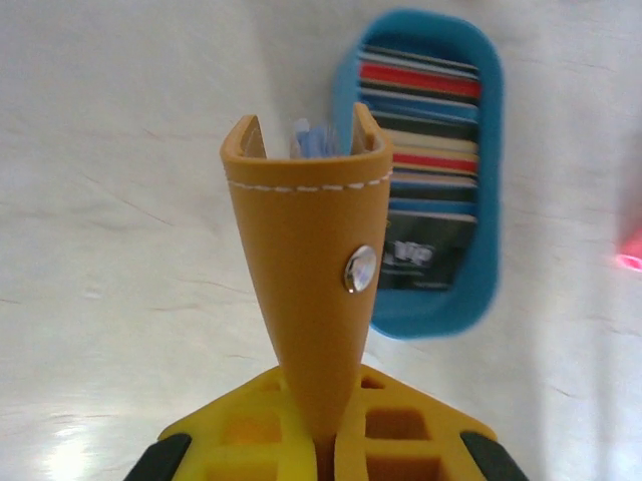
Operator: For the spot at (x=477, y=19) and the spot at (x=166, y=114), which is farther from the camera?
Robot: the spot at (x=477, y=19)
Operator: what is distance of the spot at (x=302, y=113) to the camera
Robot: 9.8 inches
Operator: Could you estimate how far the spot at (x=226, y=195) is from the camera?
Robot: 9.4 inches
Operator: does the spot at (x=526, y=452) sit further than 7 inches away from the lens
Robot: yes
